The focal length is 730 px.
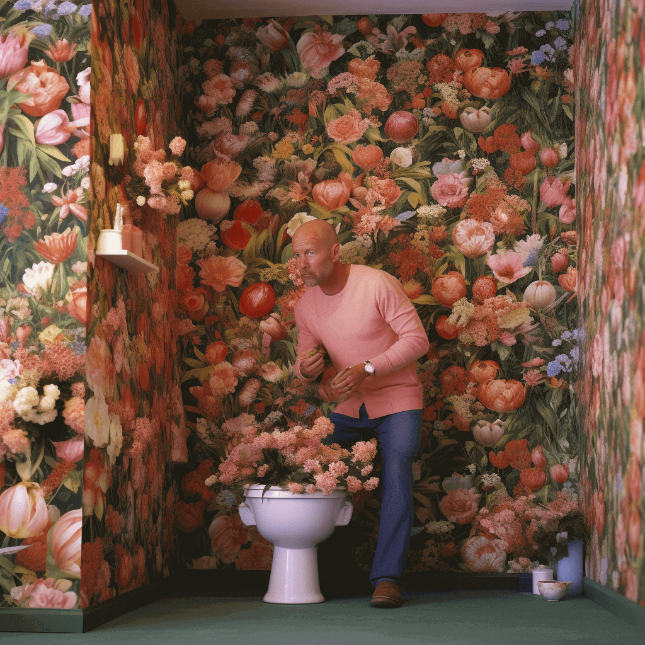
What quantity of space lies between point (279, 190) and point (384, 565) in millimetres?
1832

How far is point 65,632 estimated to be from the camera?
2309 millimetres

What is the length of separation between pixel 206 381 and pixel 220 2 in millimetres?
1839

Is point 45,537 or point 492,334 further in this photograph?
point 492,334

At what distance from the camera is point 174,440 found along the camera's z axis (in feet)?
11.1

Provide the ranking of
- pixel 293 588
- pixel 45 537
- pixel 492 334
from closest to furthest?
pixel 45 537 < pixel 293 588 < pixel 492 334

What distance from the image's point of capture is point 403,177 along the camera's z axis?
3.59 meters

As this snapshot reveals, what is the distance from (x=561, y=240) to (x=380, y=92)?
3.76 feet

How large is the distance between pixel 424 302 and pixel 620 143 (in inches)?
46.0

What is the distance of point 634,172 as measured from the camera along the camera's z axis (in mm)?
2520

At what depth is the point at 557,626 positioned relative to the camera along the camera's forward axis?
8.14 feet

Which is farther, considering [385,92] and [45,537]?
[385,92]

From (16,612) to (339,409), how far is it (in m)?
1.48

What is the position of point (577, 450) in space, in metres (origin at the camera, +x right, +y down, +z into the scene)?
(1.18, 0.59, 3.37)

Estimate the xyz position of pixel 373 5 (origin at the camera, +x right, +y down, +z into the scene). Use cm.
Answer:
(25, -154, 357)

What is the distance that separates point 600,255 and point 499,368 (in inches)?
29.0

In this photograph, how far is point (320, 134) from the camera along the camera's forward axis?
3643 mm

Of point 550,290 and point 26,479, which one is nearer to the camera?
point 26,479

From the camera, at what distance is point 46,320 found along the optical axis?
240 centimetres

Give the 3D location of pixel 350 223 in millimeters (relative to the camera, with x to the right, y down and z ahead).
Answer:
(137, -482, 3578)

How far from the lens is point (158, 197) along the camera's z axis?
2746mm

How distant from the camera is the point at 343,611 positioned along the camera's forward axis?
8.96 feet

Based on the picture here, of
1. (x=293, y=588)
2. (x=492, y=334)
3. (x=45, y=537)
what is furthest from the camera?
(x=492, y=334)
